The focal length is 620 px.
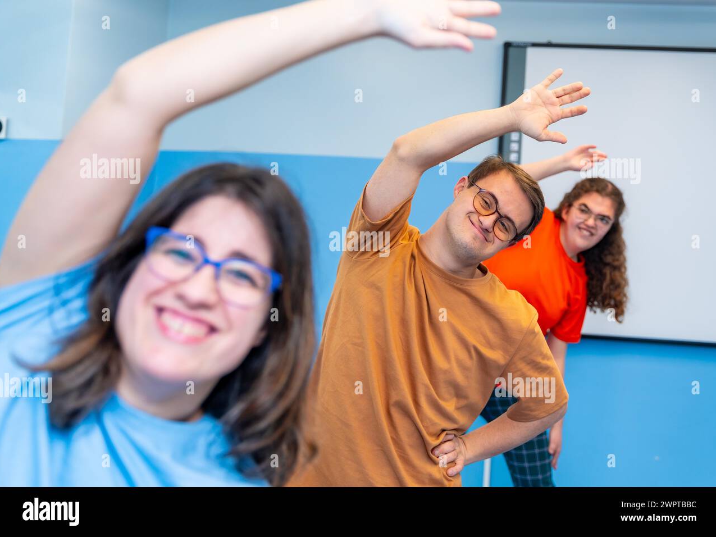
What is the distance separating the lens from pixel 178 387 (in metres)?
0.85

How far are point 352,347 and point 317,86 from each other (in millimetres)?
1692

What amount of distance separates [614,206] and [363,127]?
111cm

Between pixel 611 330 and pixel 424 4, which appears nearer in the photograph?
pixel 424 4

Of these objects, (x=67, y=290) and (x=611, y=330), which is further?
(x=611, y=330)

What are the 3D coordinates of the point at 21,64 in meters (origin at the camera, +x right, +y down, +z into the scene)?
(-1.23, -0.74, 2.28)

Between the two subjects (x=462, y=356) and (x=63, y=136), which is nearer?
(x=462, y=356)

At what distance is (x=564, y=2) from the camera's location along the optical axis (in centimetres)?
261

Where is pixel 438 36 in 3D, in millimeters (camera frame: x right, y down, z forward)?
(104, -299, 801)

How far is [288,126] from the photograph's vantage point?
2739mm

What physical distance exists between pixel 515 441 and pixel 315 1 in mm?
1174

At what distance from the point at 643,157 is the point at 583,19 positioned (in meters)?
0.63

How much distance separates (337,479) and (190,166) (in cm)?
78

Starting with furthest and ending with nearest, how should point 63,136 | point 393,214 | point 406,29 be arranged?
1. point 63,136
2. point 393,214
3. point 406,29

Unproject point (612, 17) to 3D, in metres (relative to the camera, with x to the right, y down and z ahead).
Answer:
(1.06, -1.05, 2.59)

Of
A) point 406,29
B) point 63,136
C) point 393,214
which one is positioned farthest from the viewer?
point 63,136

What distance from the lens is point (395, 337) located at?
1.33 metres

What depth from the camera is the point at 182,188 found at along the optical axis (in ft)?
2.75

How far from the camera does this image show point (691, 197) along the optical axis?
250cm

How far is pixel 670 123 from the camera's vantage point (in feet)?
8.25

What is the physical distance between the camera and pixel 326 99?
2.73 metres

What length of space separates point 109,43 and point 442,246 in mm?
1816

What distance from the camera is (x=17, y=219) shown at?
0.80 m
